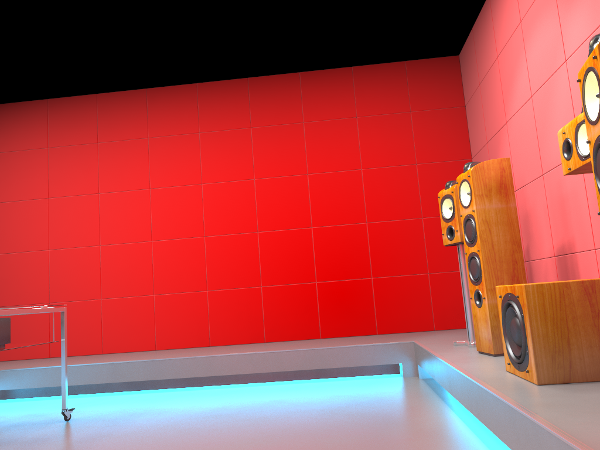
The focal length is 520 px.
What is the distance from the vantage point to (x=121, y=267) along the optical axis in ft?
15.9

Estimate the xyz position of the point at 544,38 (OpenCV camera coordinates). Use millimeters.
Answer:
(1400, -1071, 2981)

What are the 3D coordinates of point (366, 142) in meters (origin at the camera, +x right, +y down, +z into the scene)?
(0.62, -0.77, 4.81)

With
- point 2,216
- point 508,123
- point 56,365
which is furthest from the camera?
point 2,216

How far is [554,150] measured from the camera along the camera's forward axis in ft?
9.74

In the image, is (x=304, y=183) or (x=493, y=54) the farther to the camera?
(x=304, y=183)

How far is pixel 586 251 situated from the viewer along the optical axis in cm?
269

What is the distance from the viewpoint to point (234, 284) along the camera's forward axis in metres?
4.73

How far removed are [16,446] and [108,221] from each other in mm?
2625

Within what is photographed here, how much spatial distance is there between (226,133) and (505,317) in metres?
3.41

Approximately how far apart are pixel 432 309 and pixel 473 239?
188cm

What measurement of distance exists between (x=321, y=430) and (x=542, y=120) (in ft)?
7.16

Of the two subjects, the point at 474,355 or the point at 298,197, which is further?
the point at 298,197

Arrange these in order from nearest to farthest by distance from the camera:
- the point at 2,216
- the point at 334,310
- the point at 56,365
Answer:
the point at 56,365 → the point at 334,310 → the point at 2,216

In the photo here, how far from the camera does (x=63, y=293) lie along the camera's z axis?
15.9ft

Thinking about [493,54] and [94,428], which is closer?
[94,428]

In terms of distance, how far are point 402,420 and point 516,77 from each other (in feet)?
7.68

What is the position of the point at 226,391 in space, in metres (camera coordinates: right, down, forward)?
(-0.53, 1.19, 3.72)

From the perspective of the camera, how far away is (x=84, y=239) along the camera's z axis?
490 cm

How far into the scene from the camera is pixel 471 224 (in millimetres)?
2817

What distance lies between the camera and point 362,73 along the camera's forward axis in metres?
4.90

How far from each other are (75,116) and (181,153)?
114 centimetres

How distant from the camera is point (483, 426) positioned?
7.56ft
